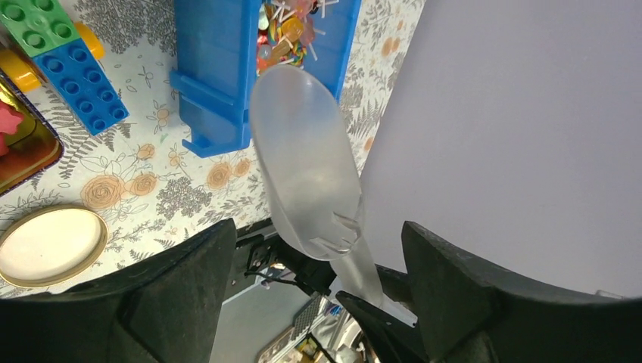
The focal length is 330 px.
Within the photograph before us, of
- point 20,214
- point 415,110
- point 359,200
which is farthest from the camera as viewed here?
point 415,110

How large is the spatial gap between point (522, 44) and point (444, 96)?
17.9 cm

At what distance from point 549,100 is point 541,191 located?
18.8 centimetres

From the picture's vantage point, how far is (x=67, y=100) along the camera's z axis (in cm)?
22.2

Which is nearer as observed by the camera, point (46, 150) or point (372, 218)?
point (46, 150)

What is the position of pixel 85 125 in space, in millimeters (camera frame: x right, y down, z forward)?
(-176, -44, 239)

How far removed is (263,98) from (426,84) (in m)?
0.72

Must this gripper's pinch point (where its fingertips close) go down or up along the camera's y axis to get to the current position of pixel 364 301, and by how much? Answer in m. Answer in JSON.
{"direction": "down", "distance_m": 0.067}

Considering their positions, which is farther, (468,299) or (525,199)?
(525,199)

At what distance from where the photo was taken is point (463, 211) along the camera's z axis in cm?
78.1

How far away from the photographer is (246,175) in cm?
49.3

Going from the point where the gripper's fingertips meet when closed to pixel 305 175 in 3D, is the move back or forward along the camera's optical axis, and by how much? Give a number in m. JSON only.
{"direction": "forward", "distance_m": 0.023}

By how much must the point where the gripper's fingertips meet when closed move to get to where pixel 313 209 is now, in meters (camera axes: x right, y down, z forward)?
(-0.003, -0.005, 0.032)

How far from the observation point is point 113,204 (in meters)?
0.34

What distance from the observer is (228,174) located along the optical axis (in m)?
0.46

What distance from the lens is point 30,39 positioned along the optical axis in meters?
0.19

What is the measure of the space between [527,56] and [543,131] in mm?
159

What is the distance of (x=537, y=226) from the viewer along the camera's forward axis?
2.302ft

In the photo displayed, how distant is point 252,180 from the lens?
511mm

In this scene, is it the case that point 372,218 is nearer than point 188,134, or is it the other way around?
point 188,134

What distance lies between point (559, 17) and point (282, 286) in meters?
0.82

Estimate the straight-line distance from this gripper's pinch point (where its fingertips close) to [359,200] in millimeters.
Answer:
59

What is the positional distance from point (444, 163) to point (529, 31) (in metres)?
0.32

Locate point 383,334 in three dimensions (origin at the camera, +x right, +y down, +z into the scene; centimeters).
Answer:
(4.5, 11.0, 23.8)

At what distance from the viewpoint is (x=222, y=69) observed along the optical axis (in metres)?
0.28

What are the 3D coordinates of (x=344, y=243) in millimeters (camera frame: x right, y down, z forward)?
(13, 36, 202)

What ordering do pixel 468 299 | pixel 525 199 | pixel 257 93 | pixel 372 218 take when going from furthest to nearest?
pixel 372 218 > pixel 525 199 > pixel 257 93 > pixel 468 299
